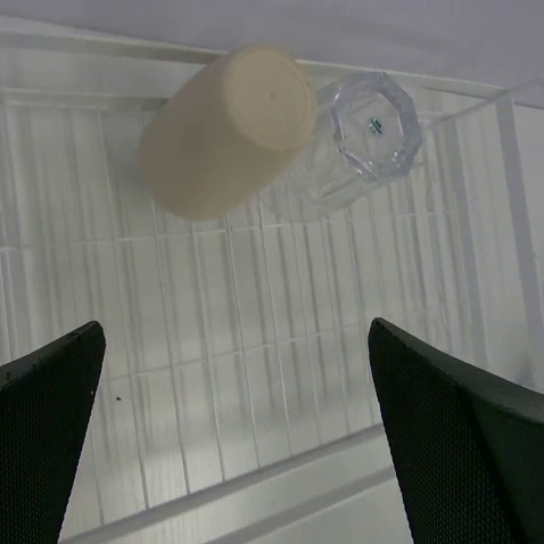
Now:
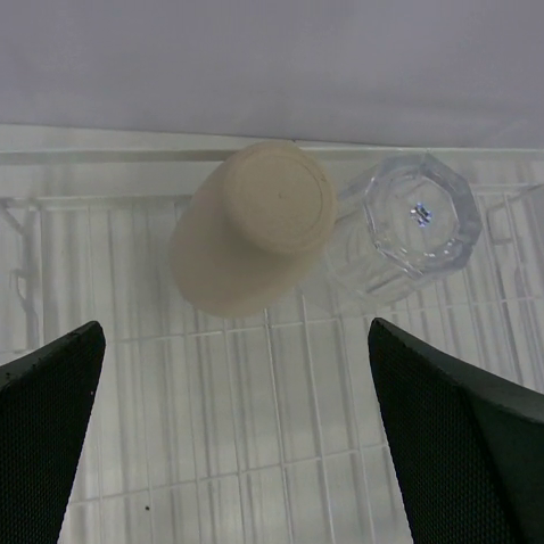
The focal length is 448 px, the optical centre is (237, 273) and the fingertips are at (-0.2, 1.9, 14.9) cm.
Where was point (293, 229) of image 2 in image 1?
[283, 127]
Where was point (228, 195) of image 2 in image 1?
[229, 89]
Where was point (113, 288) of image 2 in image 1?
[73, 190]
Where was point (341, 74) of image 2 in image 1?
out of view
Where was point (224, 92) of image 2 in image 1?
out of view
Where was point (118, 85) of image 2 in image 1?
out of view
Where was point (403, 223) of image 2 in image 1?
[362, 132]
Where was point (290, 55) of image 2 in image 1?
out of view
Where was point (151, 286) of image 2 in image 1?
[112, 189]
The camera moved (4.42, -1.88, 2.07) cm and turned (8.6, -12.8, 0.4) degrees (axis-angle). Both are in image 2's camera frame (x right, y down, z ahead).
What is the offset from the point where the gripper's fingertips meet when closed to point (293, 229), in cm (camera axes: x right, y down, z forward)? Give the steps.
Match in image 1: (283, 127)
Lens distortion: small
With the camera's turn undone = (283, 127) rotated by (-8.6, 12.8, -0.4) degrees = (384, 193)
Parallax in x = 384 - 293 = 91 px
Pixels from centre = 384 - 237 = 147 px
Depth = (focal length * move right - pixels from centre * move ahead) / parallax = (448 * 4.42 - 147 * 2.07) / 91 = (1980.16 - 304.29) / 91 = 1675.87 / 91 = 18.4 cm
Right of the camera = (x - centre x) * depth / focal length = (293 - 237) * 18.4 / 448 = 2.3 cm
Down from the camera = (y - centre y) * depth / focal length = (229 - 273) * 18.4 / 448 = -1.8 cm
Offset = (right, down, depth) - fingertips = (2.3, -1.8, 18.4) - (-0.2, 1.9, 14.9) = (2.5, -3.7, 3.5) cm
Between the fingers? no
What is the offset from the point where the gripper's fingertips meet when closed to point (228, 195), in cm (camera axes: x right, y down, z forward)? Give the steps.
Match in image 1: (229, 89)
Lens distortion: small
With the camera's turn undone = (229, 89) rotated by (-8.6, 12.8, -0.4) degrees = (327, 161)
Parallax in x = 327 - 228 = 99 px
Pixels from centre = 327 - 237 = 90 px
Depth = (focal length * move right - pixels from centre * move ahead) / parallax = (448 * 4.42 - 90 * 2.07) / 99 = (1980.16 - 186.3) / 99 = 1793.86 / 99 = 18.1 cm
Right of the camera = (x - centre x) * depth / focal length = (228 - 237) * 18.1 / 448 = -0.4 cm
Down from the camera = (y - centre y) * depth / focal length = (195 - 273) * 18.1 / 448 = -3.2 cm
Offset = (right, down, depth) - fingertips = (-0.4, -3.2, 18.1) - (-0.2, 1.9, 14.9) = (-0.2, -5.1, 3.2) cm
Between the fingers? no
